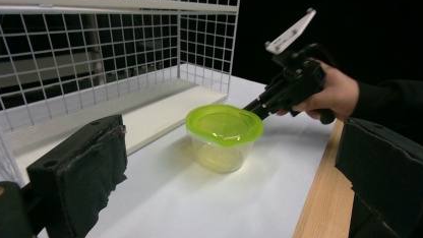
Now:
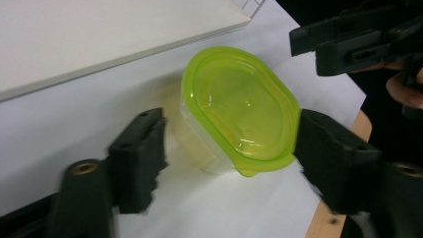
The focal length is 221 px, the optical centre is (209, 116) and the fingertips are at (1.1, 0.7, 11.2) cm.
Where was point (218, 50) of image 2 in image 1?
[200, 105]
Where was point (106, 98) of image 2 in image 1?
[152, 156]
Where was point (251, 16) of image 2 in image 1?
[227, 92]
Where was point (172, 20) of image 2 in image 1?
[178, 110]
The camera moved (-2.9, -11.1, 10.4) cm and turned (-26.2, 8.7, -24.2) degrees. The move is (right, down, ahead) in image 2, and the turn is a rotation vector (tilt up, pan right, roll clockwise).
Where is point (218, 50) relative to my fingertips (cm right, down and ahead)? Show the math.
Same point in image 1: (200, 105)
Lens distortion: small
Without the rotation = (200, 105) rotated by (26.2, -8.7, 24.2) degrees = (193, -16)
Parallax in y = -16 − 50 = -66 px
Pixels from centre = -16 − 116 = -132 px
Depth = (focal length × move down − pixels from centre × move ahead) ÷ parallax = (221 × (-11.1) − (-132) × 10.4) ÷ (-66) = (-2453.1 − (-1372.8)) ÷ (-66) = -1080.3 ÷ (-66) = 16.4 cm
Right of the camera = (x − centre x) × depth ÷ focal length = (218 − 209) × 16.4 ÷ 221 = 0.7 cm
Down from the camera = (y − centre y) × depth ÷ focal length = (50 − 116) × 16.4 ÷ 221 = -4.9 cm
Offset = (right, down, depth) − fingertips = (0.7, -4.9, 16.4) − (1.1, 0.7, 11.2) = (-0.4, -5.6, 5.2) cm
Between the fingers? no
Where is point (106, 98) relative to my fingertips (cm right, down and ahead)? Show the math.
Same point in image 1: (152, 156)
Lens distortion: small
Without the rotation = (152, 156) rotated by (26.2, -8.7, 24.2) degrees = (121, 17)
Parallax in y = 17 − 98 = -81 px
Pixels from centre = 17 − 116 = -99 px
Depth = (focal length × move down − pixels from centre × move ahead) ÷ parallax = (221 × (-11.1) − (-99) × 10.4) ÷ (-81) = (-2453.1 − (-1029.6)) ÷ (-81) = -1423.5 ÷ (-81) = 17.6 cm
Right of the camera = (x − centre x) × depth ÷ focal length = (106 − 209) × 17.6 ÷ 221 = -8.2 cm
Down from the camera = (y − centre y) × depth ÷ focal length = (98 − 116) × 17.6 ÷ 221 = -1.4 cm
Offset = (right, down, depth) − fingertips = (-8.2, -1.4, 17.6) − (1.1, 0.7, 11.2) = (-9.3, -2.1, 6.4) cm
Between the fingers? no
